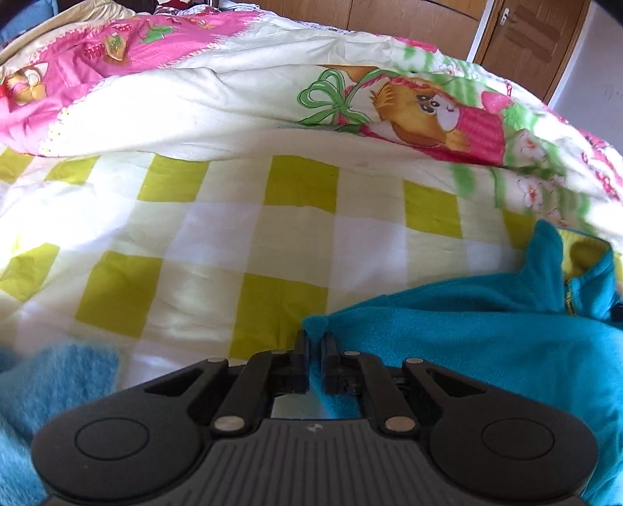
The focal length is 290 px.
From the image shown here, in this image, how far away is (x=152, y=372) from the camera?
0.13 meters

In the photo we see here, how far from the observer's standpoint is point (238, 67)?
0.38m

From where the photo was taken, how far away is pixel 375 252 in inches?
7.77

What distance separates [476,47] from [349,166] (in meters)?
2.54

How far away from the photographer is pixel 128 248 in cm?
17.6

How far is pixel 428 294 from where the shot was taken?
0.17m

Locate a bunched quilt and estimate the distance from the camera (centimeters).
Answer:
(273, 105), 26.5 centimeters

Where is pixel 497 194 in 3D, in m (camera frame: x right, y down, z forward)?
(0.187, -0.076, 0.246)

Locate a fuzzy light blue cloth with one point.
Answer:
(51, 385)

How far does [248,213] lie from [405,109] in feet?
0.71

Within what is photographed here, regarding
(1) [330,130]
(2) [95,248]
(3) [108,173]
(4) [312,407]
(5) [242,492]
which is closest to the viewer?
(5) [242,492]

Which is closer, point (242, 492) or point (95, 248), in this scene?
point (242, 492)

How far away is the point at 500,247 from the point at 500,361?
120 millimetres

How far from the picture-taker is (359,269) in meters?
0.19

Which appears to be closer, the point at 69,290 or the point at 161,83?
the point at 69,290

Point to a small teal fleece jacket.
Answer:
(487, 323)

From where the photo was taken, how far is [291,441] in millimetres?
54

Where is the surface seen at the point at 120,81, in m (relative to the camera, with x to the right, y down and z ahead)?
(-0.201, -0.194, 0.203)

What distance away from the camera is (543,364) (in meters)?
0.13

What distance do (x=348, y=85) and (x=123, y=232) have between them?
0.28m
